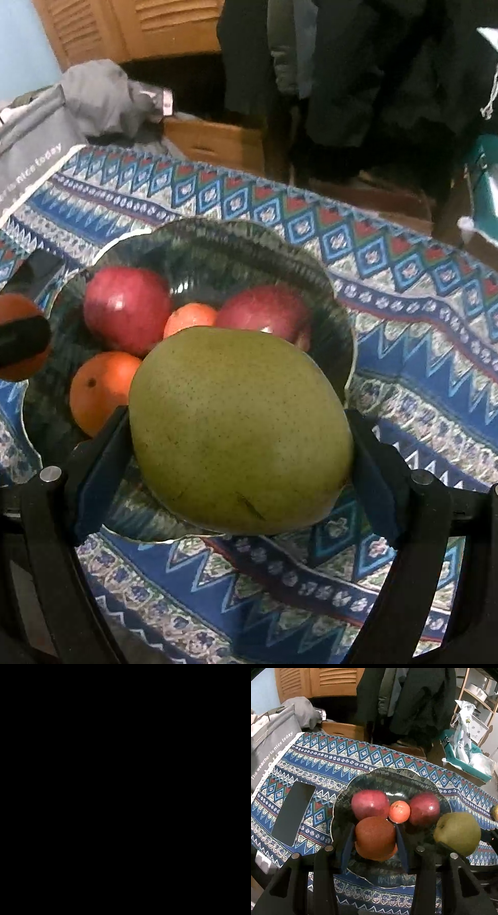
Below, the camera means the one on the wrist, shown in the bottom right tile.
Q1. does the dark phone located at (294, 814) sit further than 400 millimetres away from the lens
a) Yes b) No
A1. b) No

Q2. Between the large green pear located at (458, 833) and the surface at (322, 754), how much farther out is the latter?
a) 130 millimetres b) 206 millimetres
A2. b) 206 millimetres

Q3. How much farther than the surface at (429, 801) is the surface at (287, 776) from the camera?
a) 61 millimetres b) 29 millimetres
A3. a) 61 millimetres

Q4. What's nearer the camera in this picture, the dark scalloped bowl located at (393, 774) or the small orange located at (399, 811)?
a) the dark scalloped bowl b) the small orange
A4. b) the small orange

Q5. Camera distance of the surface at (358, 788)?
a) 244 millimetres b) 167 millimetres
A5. a) 244 millimetres

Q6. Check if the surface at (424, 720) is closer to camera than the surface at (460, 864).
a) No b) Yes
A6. a) No

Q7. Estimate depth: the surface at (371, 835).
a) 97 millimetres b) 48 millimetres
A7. a) 97 millimetres

